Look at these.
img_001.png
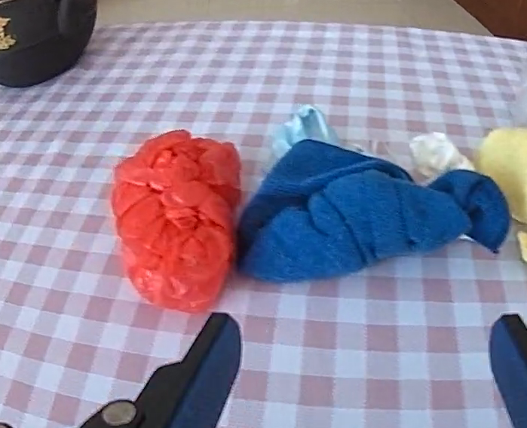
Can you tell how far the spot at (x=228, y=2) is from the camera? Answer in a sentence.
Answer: The spot at (x=228, y=2) has a depth from the camera of 174.4 centimeters.
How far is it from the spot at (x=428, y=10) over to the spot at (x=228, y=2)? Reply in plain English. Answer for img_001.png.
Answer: Straight-line distance, the spot at (x=428, y=10) to the spot at (x=228, y=2): 82.5 centimeters.
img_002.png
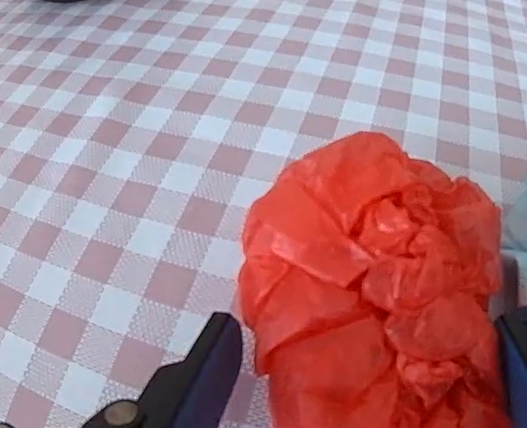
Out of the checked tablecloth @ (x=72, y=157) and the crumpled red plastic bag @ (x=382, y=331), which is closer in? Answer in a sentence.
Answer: Weighing the checked tablecloth @ (x=72, y=157) against the crumpled red plastic bag @ (x=382, y=331) for camera distance, the nearer is the crumpled red plastic bag.
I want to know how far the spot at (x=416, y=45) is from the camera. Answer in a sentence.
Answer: Relative to the camera, the spot at (x=416, y=45) sits at a depth of 23.2 centimeters.
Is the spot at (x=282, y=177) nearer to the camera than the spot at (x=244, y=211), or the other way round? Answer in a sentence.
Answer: In the depth comparison of the spot at (x=244, y=211) and the spot at (x=282, y=177), the closer one is the spot at (x=282, y=177).
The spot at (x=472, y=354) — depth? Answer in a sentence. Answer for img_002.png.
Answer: The photo places the spot at (x=472, y=354) at a depth of 8.6 centimeters.
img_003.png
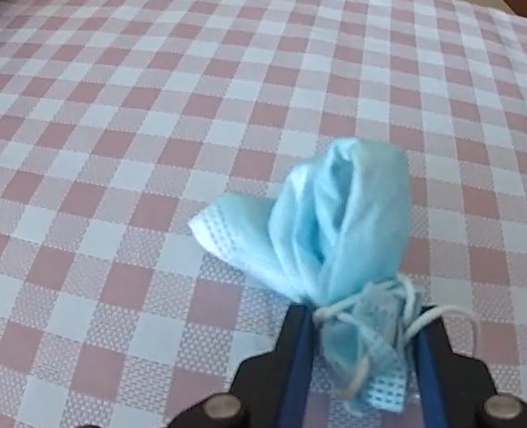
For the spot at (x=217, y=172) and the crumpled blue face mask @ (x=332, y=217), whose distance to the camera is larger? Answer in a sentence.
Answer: Of the spot at (x=217, y=172) and the crumpled blue face mask @ (x=332, y=217), the one with the larger depth is the spot at (x=217, y=172).
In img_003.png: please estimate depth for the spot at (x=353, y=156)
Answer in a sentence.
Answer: The distance from the camera to the spot at (x=353, y=156) comes out to 11.1 centimeters.
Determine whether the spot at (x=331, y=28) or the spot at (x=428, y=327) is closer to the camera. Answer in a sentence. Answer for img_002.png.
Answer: Depth-wise, of the spot at (x=331, y=28) and the spot at (x=428, y=327), the nearer is the spot at (x=428, y=327).
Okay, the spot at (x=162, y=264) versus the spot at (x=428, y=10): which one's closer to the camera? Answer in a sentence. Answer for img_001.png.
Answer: Measured from the camera, the closer of the spot at (x=162, y=264) and the spot at (x=428, y=10) is the spot at (x=162, y=264).
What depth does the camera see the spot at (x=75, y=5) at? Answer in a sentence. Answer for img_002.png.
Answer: The depth of the spot at (x=75, y=5) is 27.6 centimeters.
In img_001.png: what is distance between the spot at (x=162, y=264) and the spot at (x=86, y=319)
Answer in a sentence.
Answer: The estimated distance from the spot at (x=86, y=319) to the spot at (x=162, y=264) is 6.3 centimeters.
